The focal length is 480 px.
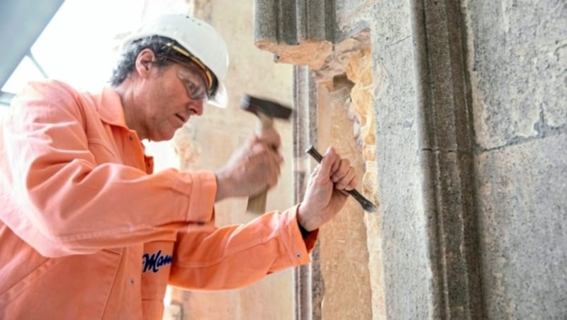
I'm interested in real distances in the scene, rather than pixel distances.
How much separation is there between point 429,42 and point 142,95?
33.9 inches

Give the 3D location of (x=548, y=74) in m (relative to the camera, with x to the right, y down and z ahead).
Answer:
(0.50, -0.16, 0.90)

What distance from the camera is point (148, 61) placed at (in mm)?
1473

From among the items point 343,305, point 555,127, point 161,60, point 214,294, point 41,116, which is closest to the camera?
point 555,127

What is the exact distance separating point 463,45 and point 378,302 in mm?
862

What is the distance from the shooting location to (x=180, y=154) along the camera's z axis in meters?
3.09

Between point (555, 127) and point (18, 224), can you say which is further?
point (18, 224)

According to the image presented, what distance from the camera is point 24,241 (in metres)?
1.19

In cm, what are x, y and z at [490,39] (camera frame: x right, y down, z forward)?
(43, -25, 101)

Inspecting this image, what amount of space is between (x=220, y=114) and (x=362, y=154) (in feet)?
5.63

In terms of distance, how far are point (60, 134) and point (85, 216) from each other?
219 millimetres

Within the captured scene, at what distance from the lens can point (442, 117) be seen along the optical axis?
1013 mm

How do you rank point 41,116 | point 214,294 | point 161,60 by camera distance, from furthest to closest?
point 214,294
point 161,60
point 41,116

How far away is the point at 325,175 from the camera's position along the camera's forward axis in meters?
1.42

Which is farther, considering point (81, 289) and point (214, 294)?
point (214, 294)

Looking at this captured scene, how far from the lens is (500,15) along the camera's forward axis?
38.9 inches

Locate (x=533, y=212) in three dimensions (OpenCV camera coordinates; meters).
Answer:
(0.47, 0.10, 0.90)

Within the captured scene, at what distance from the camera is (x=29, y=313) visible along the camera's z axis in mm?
1149

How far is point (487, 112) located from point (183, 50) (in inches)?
36.2

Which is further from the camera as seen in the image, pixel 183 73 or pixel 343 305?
pixel 343 305

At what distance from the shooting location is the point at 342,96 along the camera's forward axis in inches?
73.9

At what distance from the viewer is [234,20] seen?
132 inches

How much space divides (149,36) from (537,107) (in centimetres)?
115
